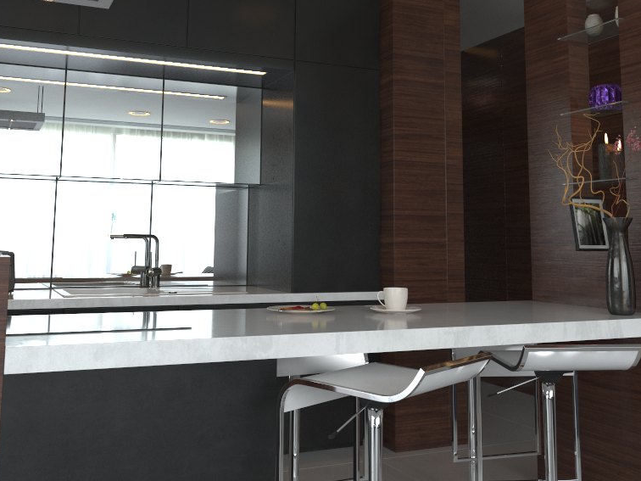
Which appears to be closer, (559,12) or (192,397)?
(192,397)

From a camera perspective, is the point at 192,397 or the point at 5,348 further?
the point at 192,397

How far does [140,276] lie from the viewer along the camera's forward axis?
408 centimetres

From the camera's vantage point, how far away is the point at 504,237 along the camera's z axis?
5.46m

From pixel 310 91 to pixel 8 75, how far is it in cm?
149

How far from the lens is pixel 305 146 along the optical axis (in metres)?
3.74

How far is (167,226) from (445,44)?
1808mm

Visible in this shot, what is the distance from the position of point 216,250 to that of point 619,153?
225 cm

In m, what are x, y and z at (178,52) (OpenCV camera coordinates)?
(-0.67, -0.89, 3.47)

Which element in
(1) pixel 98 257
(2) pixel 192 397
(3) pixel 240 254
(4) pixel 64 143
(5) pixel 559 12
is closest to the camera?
(2) pixel 192 397

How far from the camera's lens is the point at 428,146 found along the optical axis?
3880mm

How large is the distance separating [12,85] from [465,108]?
11.5 ft

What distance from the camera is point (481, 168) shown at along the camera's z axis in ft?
18.7

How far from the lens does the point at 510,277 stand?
17.7 ft

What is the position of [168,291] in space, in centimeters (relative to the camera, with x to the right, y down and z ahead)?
(-72, 24, 362)

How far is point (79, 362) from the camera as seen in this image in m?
1.82

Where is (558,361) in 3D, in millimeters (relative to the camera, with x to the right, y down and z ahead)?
(708, 356, 2295)

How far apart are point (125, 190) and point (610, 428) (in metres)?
2.60

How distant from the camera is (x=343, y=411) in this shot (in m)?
3.83

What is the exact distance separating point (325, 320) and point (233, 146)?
1.90m

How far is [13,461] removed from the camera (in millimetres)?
1957

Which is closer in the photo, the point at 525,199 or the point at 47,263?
the point at 47,263

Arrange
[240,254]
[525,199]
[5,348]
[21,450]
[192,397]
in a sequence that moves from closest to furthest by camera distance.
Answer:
[5,348]
[21,450]
[192,397]
[240,254]
[525,199]
